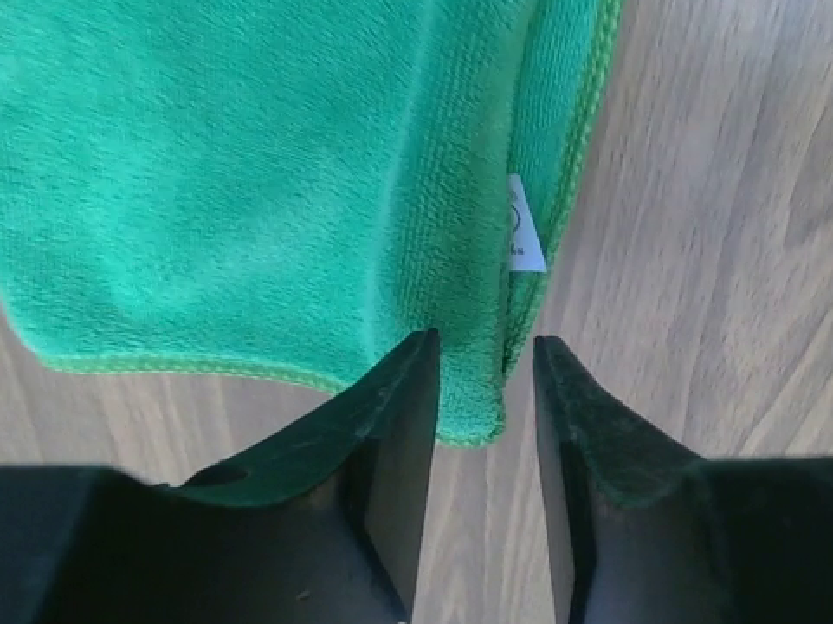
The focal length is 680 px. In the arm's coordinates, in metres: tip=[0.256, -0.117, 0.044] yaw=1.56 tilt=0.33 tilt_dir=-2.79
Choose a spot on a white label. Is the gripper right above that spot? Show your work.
White label: pixel (527, 257)
Spot straight below the gripper: (488, 324)
Error right in the image ≈ 0.008 m
Error up in the image ≈ 0.013 m
Image right, in the arm's axes = (cos(yaw), sin(yaw)) = (cos(1.56), sin(1.56)) = (0.011, 1.000)
Image up, in the arm's axes = (-sin(yaw), cos(yaw)) = (-1.000, 0.011)
Move = error right · image right + error up · image up = 0.008 · (0.011, 1.000) + 0.013 · (-1.000, 0.011) = (-0.013, 0.008) m
Goal = tip + move = (0.256, -0.117) + (-0.013, 0.008) = (0.243, -0.109) m
Distance to move = √((-0.013)² + 0.008²) = 0.015 m
Lined up (within 0.02 m)? 0.015 < 0.02, so yes
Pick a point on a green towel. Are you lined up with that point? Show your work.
Green towel: pixel (257, 78)
Spot straight below the gripper: (488, 324)
Error right in the image ≈ -0.052 m
Error up in the image ≈ 0.050 m
Image right, in the arm's axes = (cos(yaw), sin(yaw)) = (cos(1.56), sin(1.56)) = (0.011, 1.000)
Image up, in the arm's axes = (-sin(yaw), cos(yaw)) = (-1.000, 0.011)
Move = error right · image right + error up · image up = -0.052 · (0.011, 1.000) + 0.050 · (-1.000, 0.011) = (-0.051, -0.051) m
Goal = tip + move = (0.256, -0.117) + (-0.051, -0.051) = (0.205, -0.168) m
Distance to move = √((-0.051)² + (-0.051)²) = 0.072 m
Lined up (within 0.02 m)? 0.072 ≥ 0.02, so no
